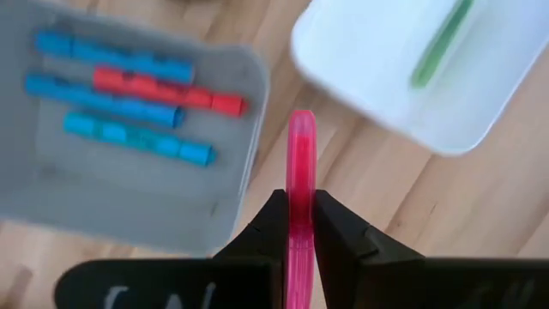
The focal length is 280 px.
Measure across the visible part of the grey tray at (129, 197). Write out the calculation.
True size ≈ 14.5 cm
Edge pixels: (97, 234), (138, 28)
Apparent size = sqrt((138 - 97)^2 + (234 - 28)^2) = 210 px
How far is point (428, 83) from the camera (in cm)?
24.1
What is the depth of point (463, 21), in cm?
23.6
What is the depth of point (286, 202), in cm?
9.3
